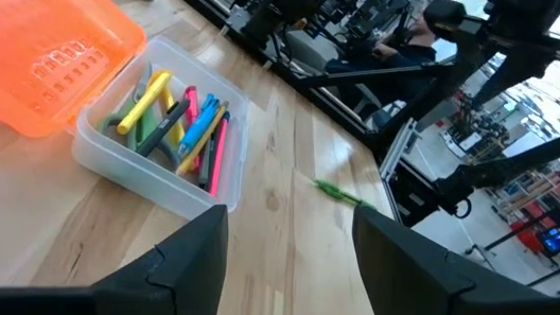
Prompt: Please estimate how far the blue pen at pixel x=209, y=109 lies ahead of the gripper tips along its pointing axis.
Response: 27.4cm

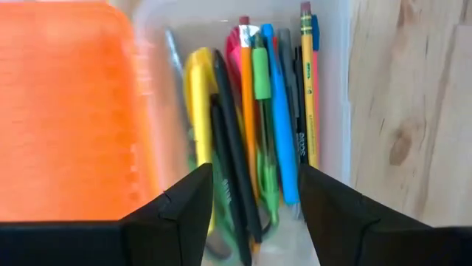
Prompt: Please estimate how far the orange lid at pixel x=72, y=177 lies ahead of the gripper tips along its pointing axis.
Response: 6.5cm

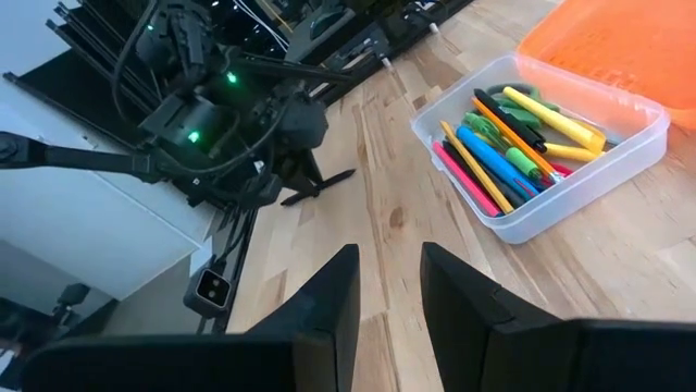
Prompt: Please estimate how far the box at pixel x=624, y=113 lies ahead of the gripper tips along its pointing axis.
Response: 16.0cm

